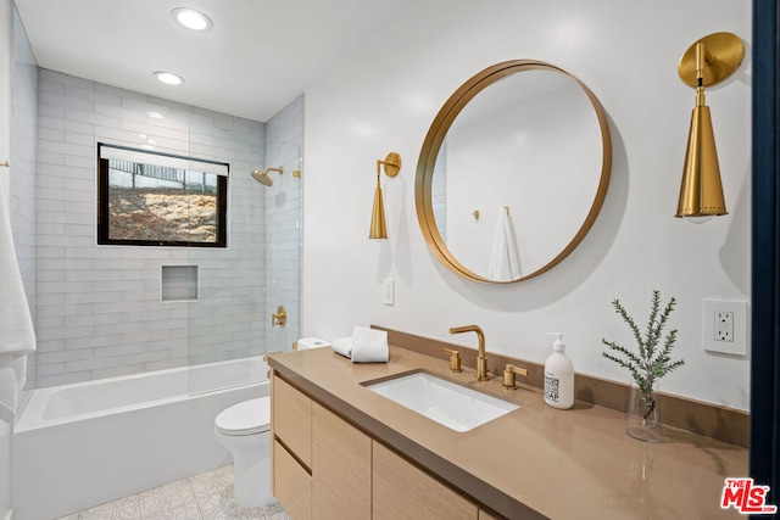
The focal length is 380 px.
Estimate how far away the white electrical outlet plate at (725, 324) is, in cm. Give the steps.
Edges: (725, 299), (725, 354)
True size ≈ 13.0 cm
Size in pixels = 354 - 299 = 55 px
Depth = focal length × true size / size in pixels = 380 × 13.0 / 55 = 89.8 cm
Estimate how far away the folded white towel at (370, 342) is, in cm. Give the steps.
Edges: (351, 344), (388, 344)
True size ≈ 15.5 cm
Size in pixels = 388 - 351 = 37 px
Depth = focal length × true size / size in pixels = 380 × 15.5 / 37 = 159.2 cm
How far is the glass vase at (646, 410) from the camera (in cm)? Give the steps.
Edges: (637, 386), (637, 440)
True size ≈ 12.7 cm
Size in pixels = 440 - 386 = 54 px
Depth = focal length × true size / size in pixels = 380 × 12.7 / 54 = 89.4 cm
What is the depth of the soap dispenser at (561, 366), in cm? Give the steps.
Edges: (559, 333), (559, 409)
True size ≈ 21.5 cm
Size in pixels = 409 - 333 = 76 px
Depth = focal length × true size / size in pixels = 380 × 21.5 / 76 = 107.5 cm
